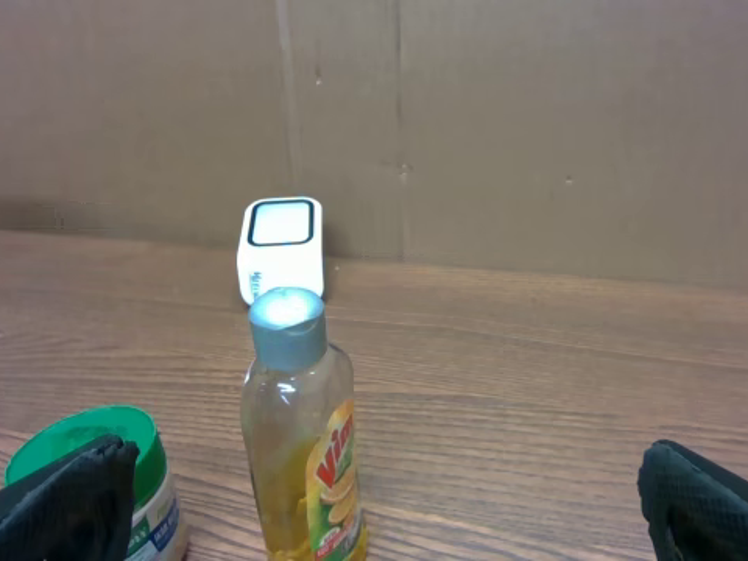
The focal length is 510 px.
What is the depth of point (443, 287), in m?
0.589
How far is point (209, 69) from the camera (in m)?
0.628
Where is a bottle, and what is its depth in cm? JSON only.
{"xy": [298, 395], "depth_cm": 21.1}
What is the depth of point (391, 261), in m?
0.669
